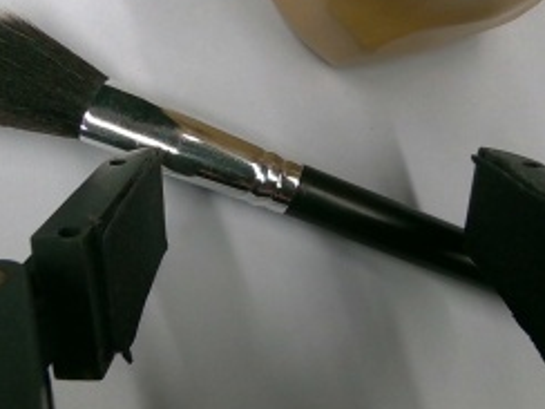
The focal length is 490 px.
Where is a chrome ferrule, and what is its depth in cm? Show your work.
Position in the image: (211, 157)
Endpoints: (88, 110), (292, 189)
Span in pixels = √((292 - 88)² + (189 - 110)²) = 219 px
Physical span ≈ 4.5 cm
Distance = focal length × physical span / span in pixels = 490 × 4.5 / 219 = 10.1 cm
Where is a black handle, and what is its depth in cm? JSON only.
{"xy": [336, 204], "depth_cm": 10.4}
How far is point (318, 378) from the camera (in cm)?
11.2
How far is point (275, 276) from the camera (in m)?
0.112
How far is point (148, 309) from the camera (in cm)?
10.8
